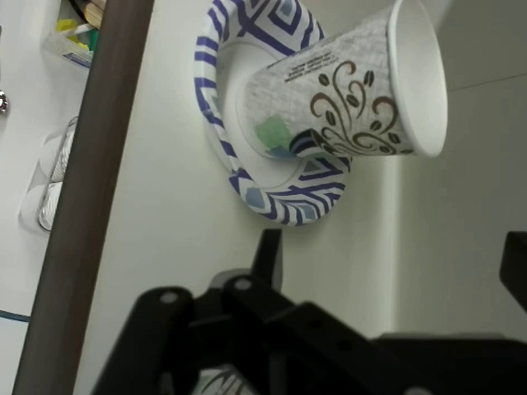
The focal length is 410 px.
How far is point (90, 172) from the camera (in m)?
0.211
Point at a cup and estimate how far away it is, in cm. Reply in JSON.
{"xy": [346, 99], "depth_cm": 22.0}
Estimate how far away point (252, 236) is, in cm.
26.7
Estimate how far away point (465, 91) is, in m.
0.446
